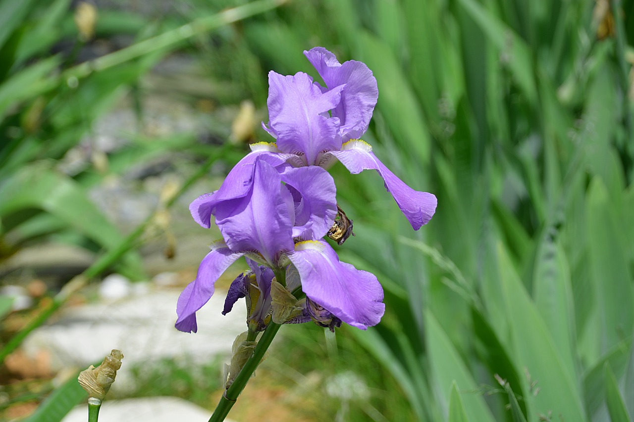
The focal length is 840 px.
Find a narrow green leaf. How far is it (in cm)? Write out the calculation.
Position in the image: (538, 351)
Edge pixels: (498, 248), (567, 420)
Size in the image = sqrt((567 - 498)**2 + (420 - 248)**2) = 185 px
Physical size ~ 15.0 cm
Depth = focal length * physical size / size in the image = 840 * 15.0 / 185 = 68.1 cm
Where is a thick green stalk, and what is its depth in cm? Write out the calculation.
Position in the image: (249, 363)
Edge pixels: (221, 421), (285, 268)
Size in the image = sqrt((285 - 221)**2 + (421 - 268)**2) = 166 px
Physical size ~ 8.7 cm
Depth = focal length * physical size / size in the image = 840 * 8.7 / 166 = 44.0 cm
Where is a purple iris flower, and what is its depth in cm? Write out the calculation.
Position in the image: (282, 240)
Edge pixels: (206, 196), (383, 304)
Size in the image = sqrt((383 - 206)**2 + (304 - 196)**2) = 207 px
Physical size ~ 10.7 cm
Depth = focal length * physical size / size in the image = 840 * 10.7 / 207 = 43.4 cm
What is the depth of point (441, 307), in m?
0.903
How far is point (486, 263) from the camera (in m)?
0.919
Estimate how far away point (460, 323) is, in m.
0.905
